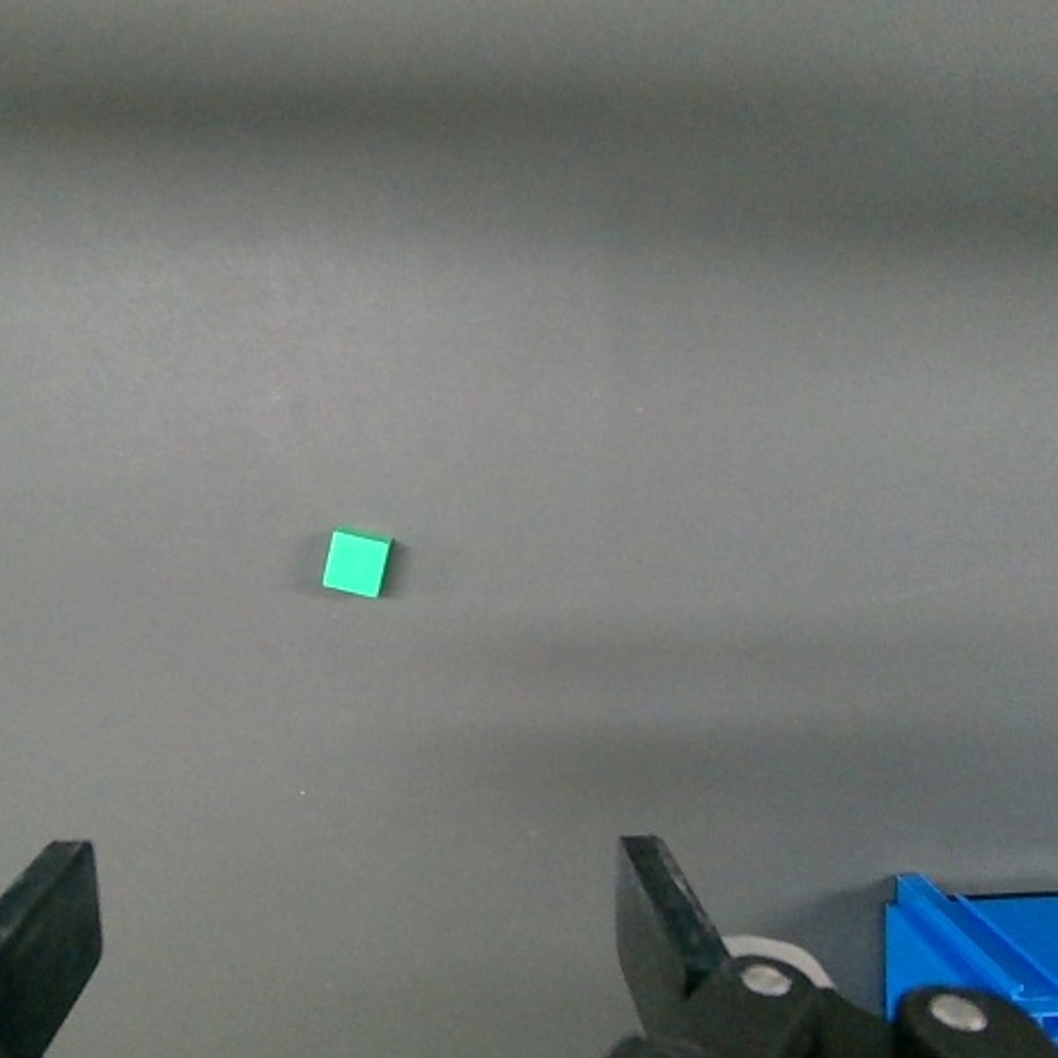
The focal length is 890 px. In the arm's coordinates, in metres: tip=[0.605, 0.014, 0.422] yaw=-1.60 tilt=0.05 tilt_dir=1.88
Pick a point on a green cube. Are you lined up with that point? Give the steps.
Green cube: at (354, 572)
Going straight down, the gripper lands at: (434, 586)
Offset right in the picture ≈ -0.051 m
Offset up in the picture ≈ 0.013 m
Picture right, in the arm's axes = (cos(yaw), sin(yaw)) = (cos(-1.60), sin(-1.60)) = (-0.029, -1.000)
Picture up, in the arm's axes = (-sin(yaw), cos(yaw)) = (1.000, -0.029)
Move = offset right × picture right + offset up × picture up = -0.051 × (-0.029, -1.000) + 0.013 × (1.000, -0.029) = (0.014, 0.051) m
Target = tip + move = (0.605, 0.014) + (0.014, 0.051) = (0.619, 0.065) m
Distance to move = √(0.014² + 0.051²) = 0.053 m
Lined up (within 0.02 m)? 0.053 ≥ 0.02, so no
